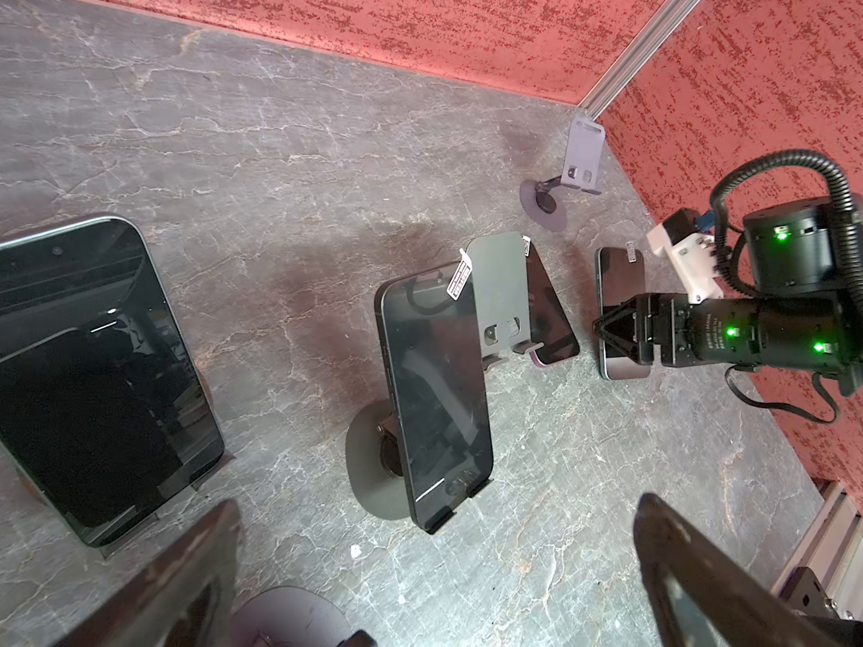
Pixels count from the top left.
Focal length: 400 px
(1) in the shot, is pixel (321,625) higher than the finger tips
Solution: no
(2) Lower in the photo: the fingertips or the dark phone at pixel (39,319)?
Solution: the fingertips
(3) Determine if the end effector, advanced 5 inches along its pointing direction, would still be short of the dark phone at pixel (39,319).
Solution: no
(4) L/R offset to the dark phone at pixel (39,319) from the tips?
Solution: 152 millimeters to the left
